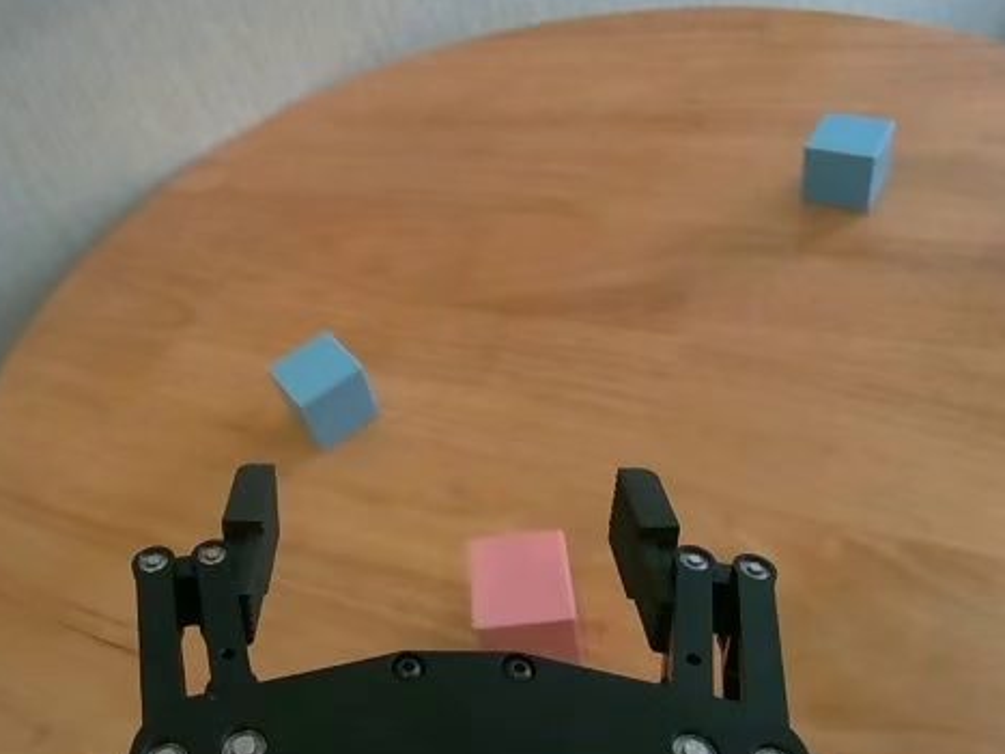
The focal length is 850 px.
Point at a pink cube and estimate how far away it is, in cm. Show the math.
Location: (528, 587)
Opposite edges: (469, 600), (574, 594)
Size in pixels = sqrt((574 - 469)^2 + (600 - 594)^2) = 105 px
Physical size: about 3.1 cm
Distance = focal length * physical size / size in pixels = 850 * 3.1 / 105 = 25.1 cm
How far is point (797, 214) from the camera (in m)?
0.392
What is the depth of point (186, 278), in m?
0.475
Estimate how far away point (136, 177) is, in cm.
56.3
